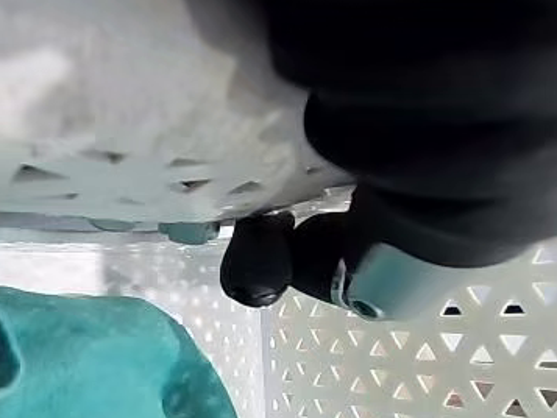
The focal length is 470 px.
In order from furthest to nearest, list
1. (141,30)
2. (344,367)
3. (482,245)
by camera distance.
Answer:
(344,367) > (482,245) > (141,30)

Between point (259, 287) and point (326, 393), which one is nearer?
point (259, 287)

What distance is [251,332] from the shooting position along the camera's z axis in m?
0.249

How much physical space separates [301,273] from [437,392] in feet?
0.267

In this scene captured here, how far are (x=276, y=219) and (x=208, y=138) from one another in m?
0.057

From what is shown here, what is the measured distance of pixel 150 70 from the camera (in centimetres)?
6.1

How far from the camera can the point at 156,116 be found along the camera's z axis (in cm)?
6.8

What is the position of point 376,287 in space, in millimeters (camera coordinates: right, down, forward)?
(21, 17, 106)

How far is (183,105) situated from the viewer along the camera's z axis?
0.068m

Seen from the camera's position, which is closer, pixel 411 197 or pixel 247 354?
pixel 411 197

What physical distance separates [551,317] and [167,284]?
0.147m

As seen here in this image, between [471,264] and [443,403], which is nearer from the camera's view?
[471,264]

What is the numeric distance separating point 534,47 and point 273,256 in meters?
0.090

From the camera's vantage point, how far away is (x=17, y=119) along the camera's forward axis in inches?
2.25

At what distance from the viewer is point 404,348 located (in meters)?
0.187

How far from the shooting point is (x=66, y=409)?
5.31 inches

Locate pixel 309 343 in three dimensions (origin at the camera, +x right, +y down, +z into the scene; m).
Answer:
(0.015, 0.065, 0.232)

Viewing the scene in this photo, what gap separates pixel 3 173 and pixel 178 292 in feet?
0.508

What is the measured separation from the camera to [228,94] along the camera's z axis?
0.070 meters

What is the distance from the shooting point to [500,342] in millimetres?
163

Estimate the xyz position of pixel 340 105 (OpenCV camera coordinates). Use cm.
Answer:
(0.8, -1.4, 6.7)

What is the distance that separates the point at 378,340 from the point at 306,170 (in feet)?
0.397

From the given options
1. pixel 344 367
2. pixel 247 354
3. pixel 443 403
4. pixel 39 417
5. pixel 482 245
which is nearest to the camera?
pixel 482 245
